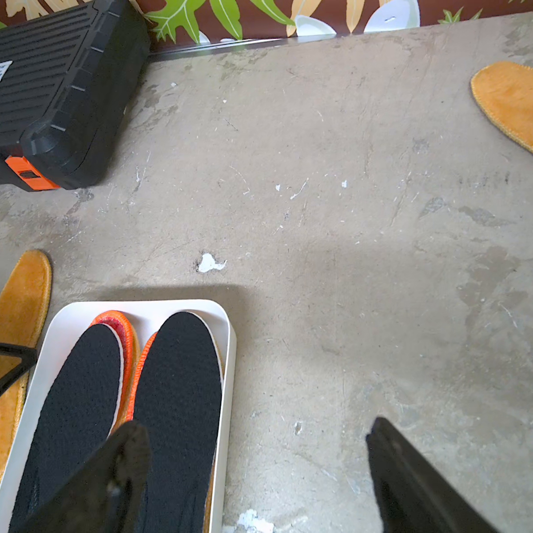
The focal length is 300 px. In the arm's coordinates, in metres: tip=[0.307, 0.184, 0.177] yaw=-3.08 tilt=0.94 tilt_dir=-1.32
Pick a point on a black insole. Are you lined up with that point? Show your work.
Black insole: at (178, 393)
Where the gripper would land if it went straight down: (304, 429)
Offset right in the image ≈ -0.095 m
Offset up in the image ≈ 0.023 m
Image right, in the arm's axes = (cos(yaw), sin(yaw)) = (cos(-3.08), sin(-3.08)) = (-0.998, -0.062)
Image up, in the arm's axes = (-sin(yaw), cos(yaw)) = (0.062, -0.998)
Move = offset right · image right + offset up · image up = -0.095 · (-0.998, -0.062) + 0.023 · (0.062, -0.998) = (0.096, -0.017) m
Target = tip + move = (0.307, 0.184) + (0.096, -0.017) = (0.403, 0.167) m
Length of the move = √(0.096² + (-0.017)²) = 0.097 m
Lined up (within 0.02 m)? 0.097 ≥ 0.02, so no
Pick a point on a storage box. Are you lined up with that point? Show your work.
Storage box: at (15, 119)
Where the gripper would land if it went straight down: (304, 429)
Offset right in the image ≈ -0.316 m
Offset up in the image ≈ 0.306 m
Image right, in the arm's axes = (cos(yaw), sin(yaw)) = (cos(-3.08), sin(-3.08)) = (-0.998, -0.062)
Image up, in the arm's axes = (-sin(yaw), cos(yaw)) = (0.062, -0.998)
Move = offset right · image right + offset up · image up = -0.316 · (-0.998, -0.062) + 0.306 · (0.062, -0.998) = (0.334, -0.286) m
Target = tip + move = (0.307, 0.184) + (0.334, -0.286) = (0.641, -0.102) m
Length of the move = √(0.334² + (-0.286)²) = 0.440 m
Lined up (within 0.02 m)? 0.440 ≥ 0.02, so no
